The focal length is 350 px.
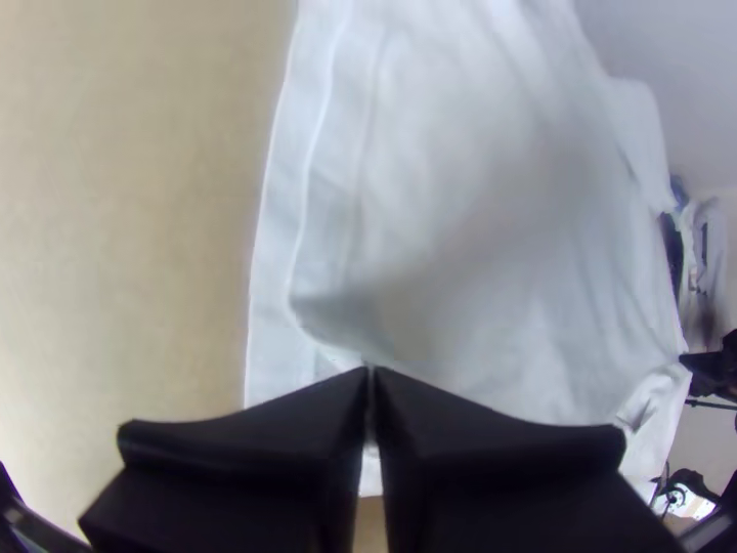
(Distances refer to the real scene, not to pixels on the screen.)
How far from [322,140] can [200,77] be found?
62mm

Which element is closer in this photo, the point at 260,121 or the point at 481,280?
the point at 260,121

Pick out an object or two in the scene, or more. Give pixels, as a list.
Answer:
- shirt (477, 226)

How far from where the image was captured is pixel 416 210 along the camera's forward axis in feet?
0.545

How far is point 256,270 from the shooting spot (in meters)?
0.129

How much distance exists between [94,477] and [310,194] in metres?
0.149

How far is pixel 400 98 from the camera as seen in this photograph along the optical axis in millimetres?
166

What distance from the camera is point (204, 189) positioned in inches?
4.71

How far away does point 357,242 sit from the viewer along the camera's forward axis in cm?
15.0

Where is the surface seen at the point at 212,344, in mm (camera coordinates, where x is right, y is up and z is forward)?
(-57, -25, 119)

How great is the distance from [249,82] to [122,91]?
55 mm

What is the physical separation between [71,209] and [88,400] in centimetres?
7.0

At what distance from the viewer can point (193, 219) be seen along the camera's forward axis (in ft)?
0.386

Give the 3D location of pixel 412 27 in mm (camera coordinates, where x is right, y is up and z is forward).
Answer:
(26, 152, 175)

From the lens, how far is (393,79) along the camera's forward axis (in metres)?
0.165

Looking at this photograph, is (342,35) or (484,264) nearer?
(342,35)

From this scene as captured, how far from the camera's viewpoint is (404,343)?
0.161m
